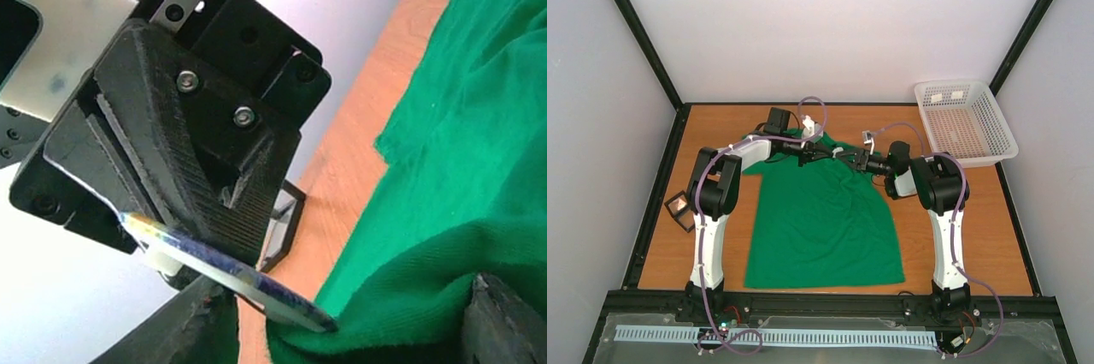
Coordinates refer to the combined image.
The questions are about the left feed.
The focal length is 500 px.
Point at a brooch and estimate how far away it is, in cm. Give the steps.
Pixel: (213, 260)
Edge pixels: (119, 218), (332, 330)
Size in pixels = sqrt((332 - 119)**2 + (330 - 218)**2) = 241 px
Physical size ~ 4.4 cm
Distance from the camera = focal length * physical size / size in pixels = 500 * 4.4 / 241 = 9.1 cm
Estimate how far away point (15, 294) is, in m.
0.741
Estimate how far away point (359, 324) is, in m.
0.089
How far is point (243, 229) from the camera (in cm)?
11.7
